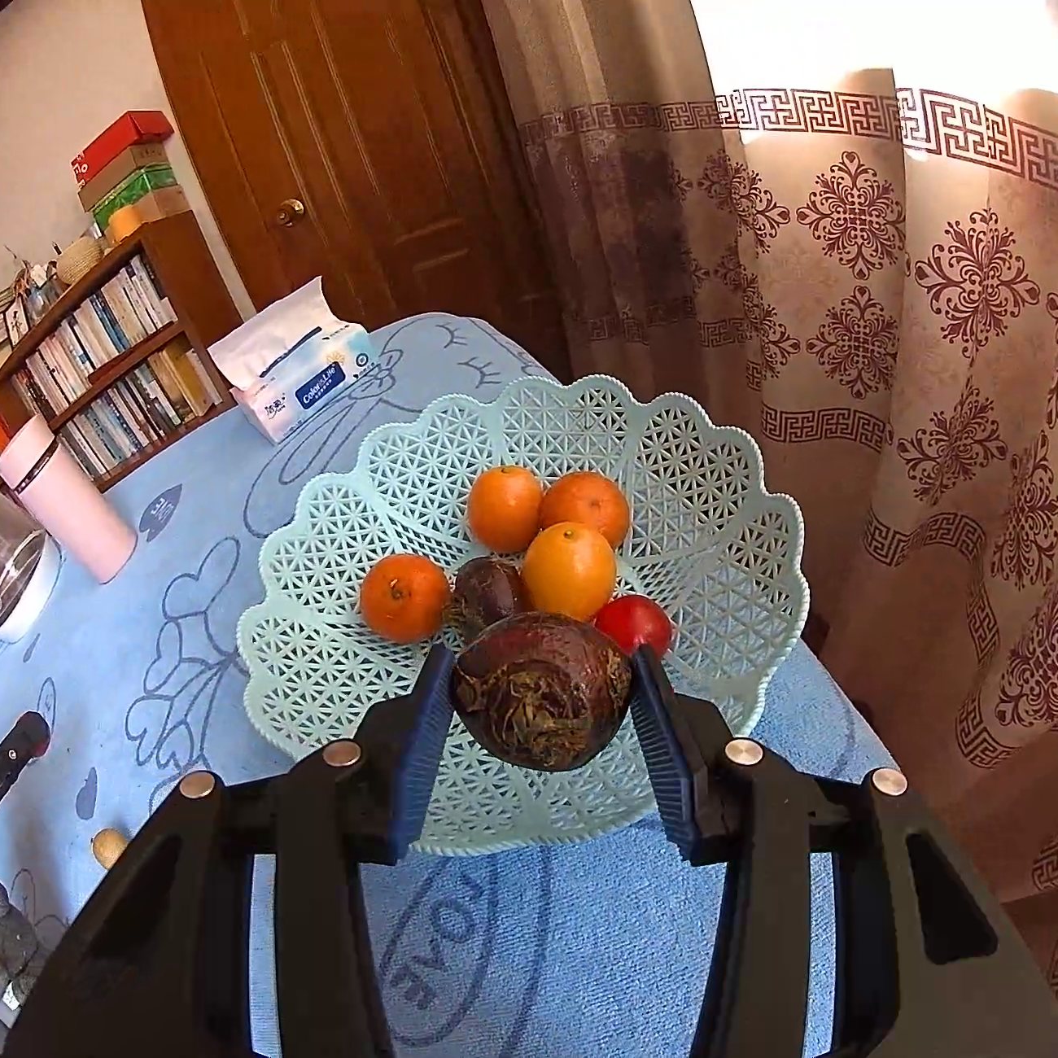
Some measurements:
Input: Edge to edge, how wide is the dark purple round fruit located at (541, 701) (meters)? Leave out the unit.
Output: 0.04
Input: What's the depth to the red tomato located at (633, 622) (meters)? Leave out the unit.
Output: 0.17
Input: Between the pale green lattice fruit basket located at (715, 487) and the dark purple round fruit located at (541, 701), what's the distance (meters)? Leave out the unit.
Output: 0.14
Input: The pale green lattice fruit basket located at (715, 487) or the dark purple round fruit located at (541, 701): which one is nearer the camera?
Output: dark purple round fruit
